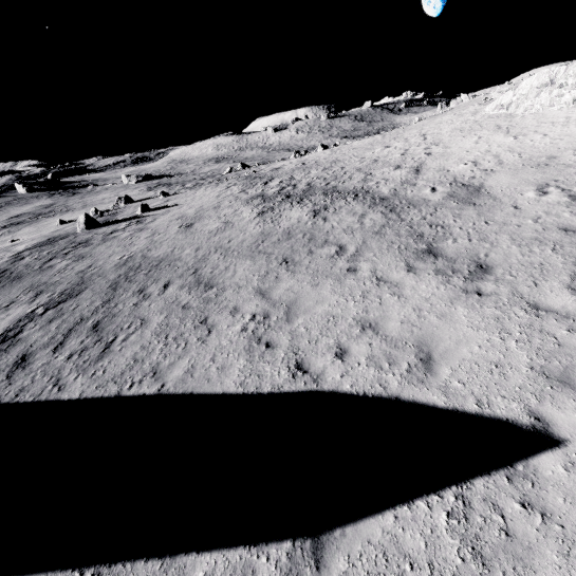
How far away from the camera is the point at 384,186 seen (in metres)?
18.7

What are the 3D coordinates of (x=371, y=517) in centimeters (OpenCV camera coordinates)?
(130, 356, 514)

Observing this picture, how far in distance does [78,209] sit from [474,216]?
50052mm

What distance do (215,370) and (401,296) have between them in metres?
5.54

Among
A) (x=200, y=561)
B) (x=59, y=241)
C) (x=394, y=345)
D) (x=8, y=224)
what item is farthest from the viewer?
(x=8, y=224)

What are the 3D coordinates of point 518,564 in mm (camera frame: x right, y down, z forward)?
(2986, 3584, 4225)

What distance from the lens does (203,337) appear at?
398 inches

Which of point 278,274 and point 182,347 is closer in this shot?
point 182,347

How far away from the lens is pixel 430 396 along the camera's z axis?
22.0ft

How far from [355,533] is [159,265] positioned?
43.6 feet

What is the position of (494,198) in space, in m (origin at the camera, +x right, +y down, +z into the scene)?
(8.34, -3.63, 13.51)

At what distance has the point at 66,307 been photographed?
1349 cm

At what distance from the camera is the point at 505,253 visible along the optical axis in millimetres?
10094

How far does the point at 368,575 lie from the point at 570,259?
30.4 feet

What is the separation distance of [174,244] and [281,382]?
11.9 meters

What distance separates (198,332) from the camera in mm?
10382

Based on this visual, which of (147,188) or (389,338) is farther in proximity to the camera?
(147,188)

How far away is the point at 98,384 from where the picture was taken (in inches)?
365

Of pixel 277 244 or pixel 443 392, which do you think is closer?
pixel 443 392

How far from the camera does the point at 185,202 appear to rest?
28.7 metres

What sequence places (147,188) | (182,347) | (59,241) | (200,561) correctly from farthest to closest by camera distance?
1. (147,188)
2. (59,241)
3. (182,347)
4. (200,561)

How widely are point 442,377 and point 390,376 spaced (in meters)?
1.05

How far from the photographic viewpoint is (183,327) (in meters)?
10.8
